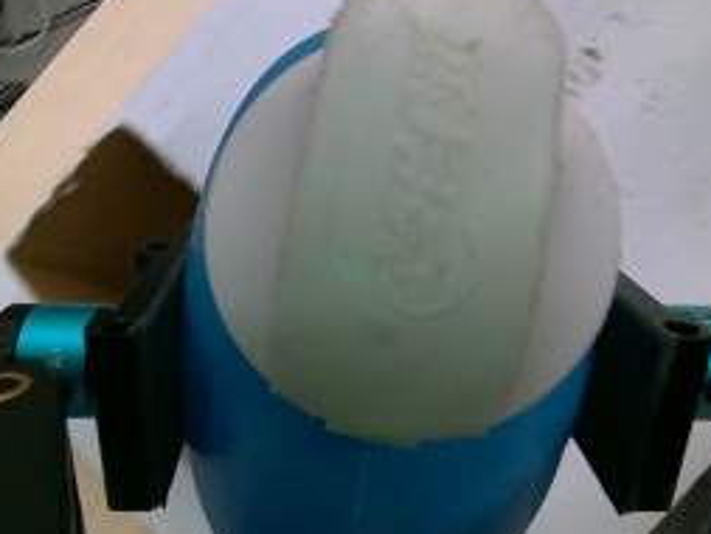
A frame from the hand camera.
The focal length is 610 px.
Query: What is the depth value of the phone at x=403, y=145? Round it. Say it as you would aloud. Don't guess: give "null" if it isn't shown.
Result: null
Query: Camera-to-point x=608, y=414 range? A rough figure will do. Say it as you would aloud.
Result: ninety-three millimetres
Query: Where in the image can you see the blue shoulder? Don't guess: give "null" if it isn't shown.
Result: x=366, y=498
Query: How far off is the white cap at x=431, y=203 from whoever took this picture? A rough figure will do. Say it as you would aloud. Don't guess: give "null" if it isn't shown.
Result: sixty-two millimetres
